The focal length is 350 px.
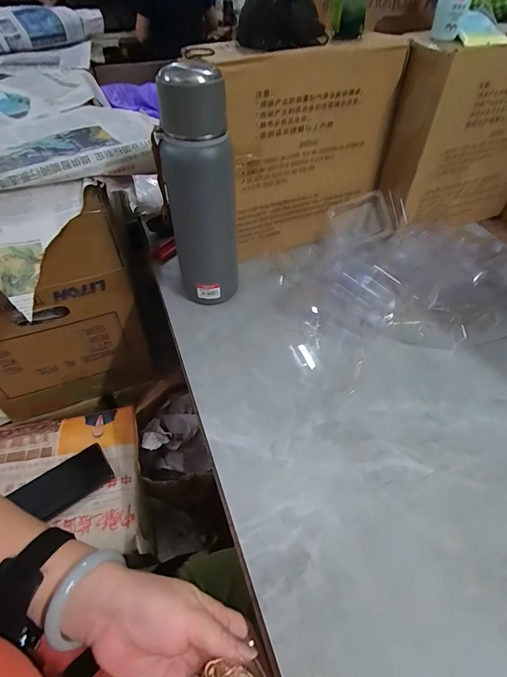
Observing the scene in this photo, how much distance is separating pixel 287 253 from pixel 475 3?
0.428m

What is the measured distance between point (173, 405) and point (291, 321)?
37.7 centimetres

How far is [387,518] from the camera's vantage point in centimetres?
32.8

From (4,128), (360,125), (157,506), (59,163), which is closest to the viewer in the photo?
(59,163)

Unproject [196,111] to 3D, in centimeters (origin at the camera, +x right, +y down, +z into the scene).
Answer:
(-5.7, -22.6, 35.2)

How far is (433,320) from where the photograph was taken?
500mm

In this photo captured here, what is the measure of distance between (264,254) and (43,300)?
14.73 inches

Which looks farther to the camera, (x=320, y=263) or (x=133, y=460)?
(x=133, y=460)

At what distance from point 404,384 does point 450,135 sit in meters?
0.374

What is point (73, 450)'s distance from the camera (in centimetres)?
64.7

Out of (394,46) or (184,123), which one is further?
(394,46)

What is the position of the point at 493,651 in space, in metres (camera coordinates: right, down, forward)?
(0.180, 0.234, 0.266)

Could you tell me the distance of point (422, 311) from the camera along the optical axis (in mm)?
506

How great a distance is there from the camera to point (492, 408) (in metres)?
0.408

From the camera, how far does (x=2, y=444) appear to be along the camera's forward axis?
0.654 metres

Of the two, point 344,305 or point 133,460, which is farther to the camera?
point 133,460

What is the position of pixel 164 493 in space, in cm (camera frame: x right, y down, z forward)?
(-16.4, 28.6, 65.6)

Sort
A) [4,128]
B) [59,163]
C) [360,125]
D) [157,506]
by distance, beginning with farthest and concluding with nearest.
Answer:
[157,506] > [4,128] > [360,125] > [59,163]

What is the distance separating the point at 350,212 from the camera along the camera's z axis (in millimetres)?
619

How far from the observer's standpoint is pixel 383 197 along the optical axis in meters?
0.592

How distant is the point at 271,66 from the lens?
419mm

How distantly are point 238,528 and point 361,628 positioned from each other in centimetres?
12.0

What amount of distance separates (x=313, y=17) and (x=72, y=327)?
0.585 metres
